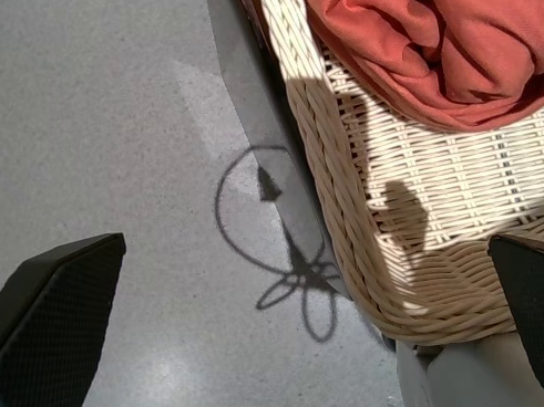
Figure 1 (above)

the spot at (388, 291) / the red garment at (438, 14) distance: 12 centimeters
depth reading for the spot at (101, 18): 61 centimeters
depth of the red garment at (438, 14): 18 centimeters
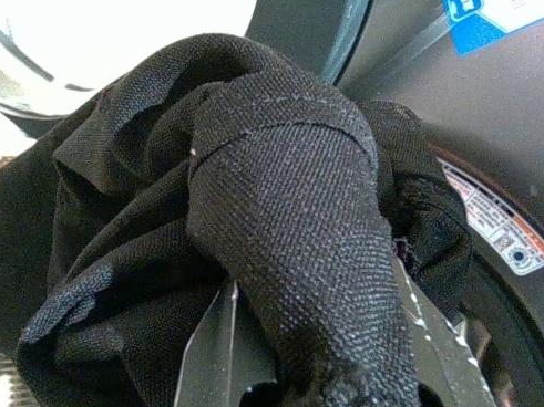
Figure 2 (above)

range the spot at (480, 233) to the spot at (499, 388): 9 centimeters
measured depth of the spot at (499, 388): 24 centimeters
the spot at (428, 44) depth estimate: 25 centimeters
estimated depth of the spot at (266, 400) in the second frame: 7 centimeters
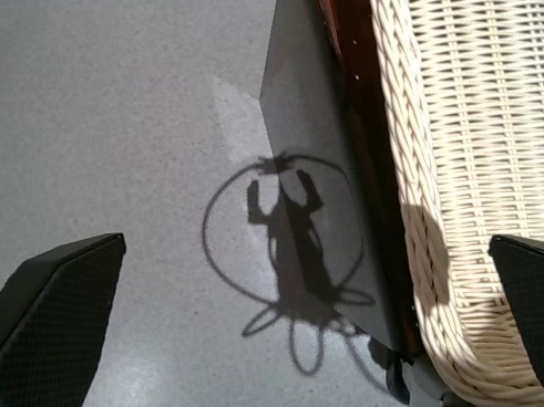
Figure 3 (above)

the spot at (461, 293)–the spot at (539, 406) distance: 7 centimeters
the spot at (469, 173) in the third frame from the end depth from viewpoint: 24 centimeters
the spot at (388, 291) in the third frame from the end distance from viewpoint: 20 centimeters
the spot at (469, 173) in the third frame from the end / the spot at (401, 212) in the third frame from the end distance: 4 centimeters
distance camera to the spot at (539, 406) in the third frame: 18 centimeters
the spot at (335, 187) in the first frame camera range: 19 centimeters
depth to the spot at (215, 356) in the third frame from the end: 62 centimeters
